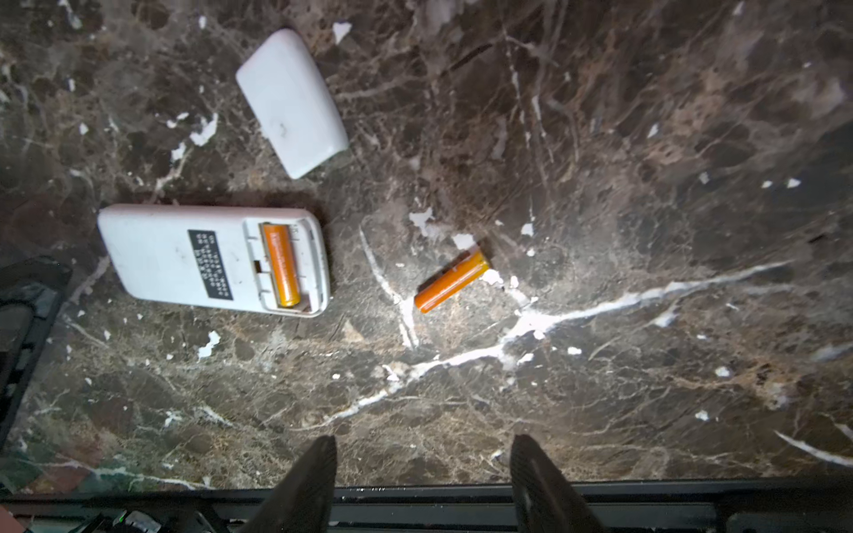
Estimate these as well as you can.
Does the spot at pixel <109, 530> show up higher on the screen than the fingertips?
Nope
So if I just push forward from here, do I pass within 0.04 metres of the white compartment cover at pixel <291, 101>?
Nope
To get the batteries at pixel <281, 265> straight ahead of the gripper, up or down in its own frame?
Up
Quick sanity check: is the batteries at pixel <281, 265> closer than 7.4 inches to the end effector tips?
Yep
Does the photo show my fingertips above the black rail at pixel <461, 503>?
Yep
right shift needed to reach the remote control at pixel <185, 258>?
Nope
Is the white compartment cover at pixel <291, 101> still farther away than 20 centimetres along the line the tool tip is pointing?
Nope
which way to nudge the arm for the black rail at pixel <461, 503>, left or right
Right
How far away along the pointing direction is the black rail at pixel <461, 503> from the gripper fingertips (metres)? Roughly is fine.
Approx. 0.06 metres
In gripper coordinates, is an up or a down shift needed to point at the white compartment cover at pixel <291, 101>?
Up
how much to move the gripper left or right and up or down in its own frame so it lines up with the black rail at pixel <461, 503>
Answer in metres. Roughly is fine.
Right by 0.03 metres and down by 0.15 metres
